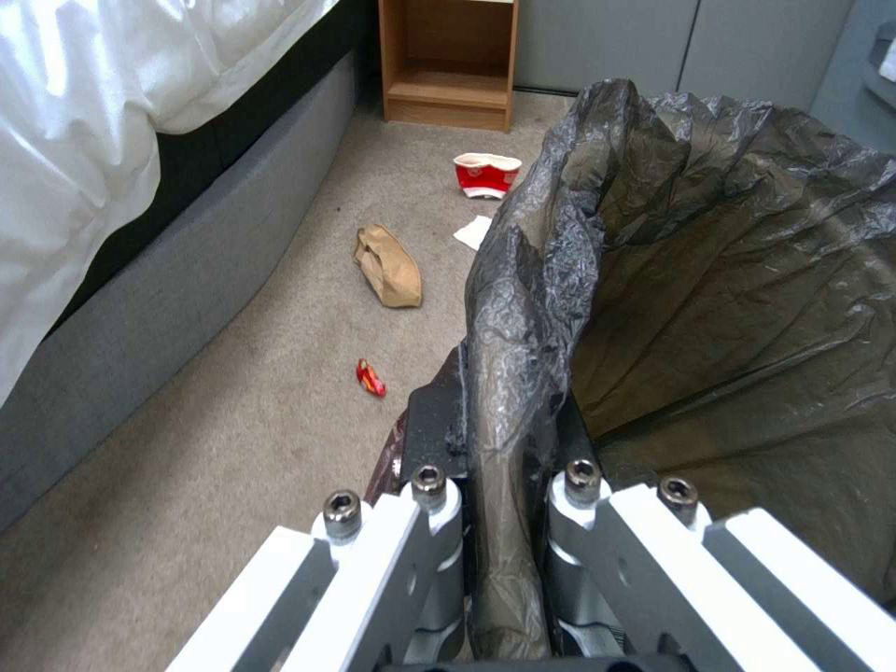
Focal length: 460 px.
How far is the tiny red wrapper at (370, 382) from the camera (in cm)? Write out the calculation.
Real size ≈ 6.5 cm
Edges: (357, 363), (381, 397)
Size in the image = √((381 − 357)² + (397 − 363)²) = 42 px
Distance = focal length × real size / size in the image = 460 × 6.5 / 42 = 71.2 cm
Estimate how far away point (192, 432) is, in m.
0.681
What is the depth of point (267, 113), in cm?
83.4
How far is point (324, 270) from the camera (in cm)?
92.9
